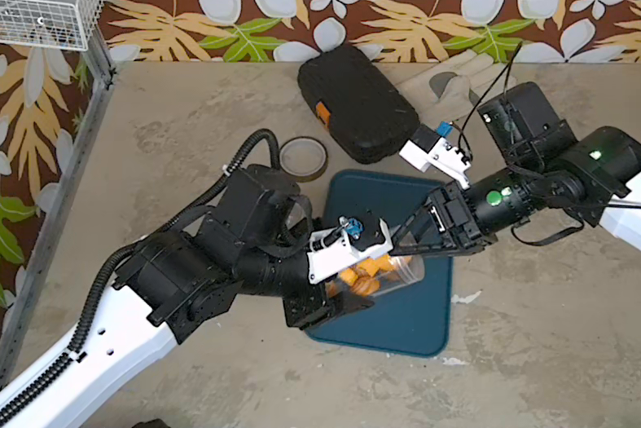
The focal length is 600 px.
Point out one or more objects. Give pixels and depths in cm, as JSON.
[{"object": "black plastic tool case", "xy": [350, 95], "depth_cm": 110.3}]
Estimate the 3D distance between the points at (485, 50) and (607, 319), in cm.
57.5
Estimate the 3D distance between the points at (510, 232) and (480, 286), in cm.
33.9
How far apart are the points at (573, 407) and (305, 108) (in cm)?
67.7
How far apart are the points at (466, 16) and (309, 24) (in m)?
0.311
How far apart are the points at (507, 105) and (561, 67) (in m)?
0.718
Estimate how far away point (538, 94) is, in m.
0.597
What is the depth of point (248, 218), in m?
0.531
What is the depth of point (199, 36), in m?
1.216
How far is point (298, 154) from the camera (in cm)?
110.1
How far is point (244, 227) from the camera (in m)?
0.534
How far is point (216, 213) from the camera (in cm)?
54.9
